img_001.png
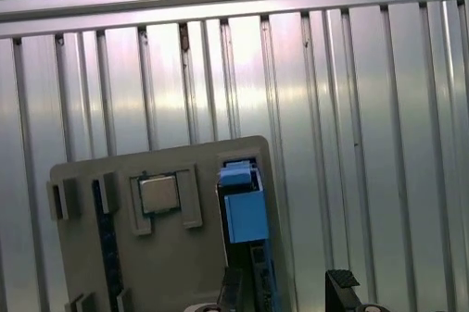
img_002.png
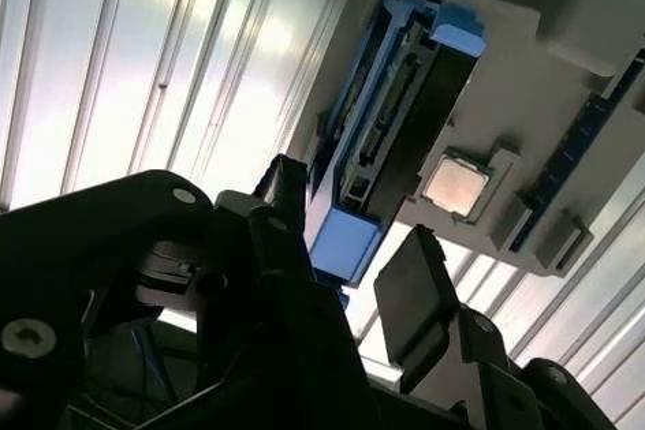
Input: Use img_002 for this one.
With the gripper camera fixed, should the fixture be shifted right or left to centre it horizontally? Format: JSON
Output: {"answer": "left"}
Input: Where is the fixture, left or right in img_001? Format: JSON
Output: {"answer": "left"}
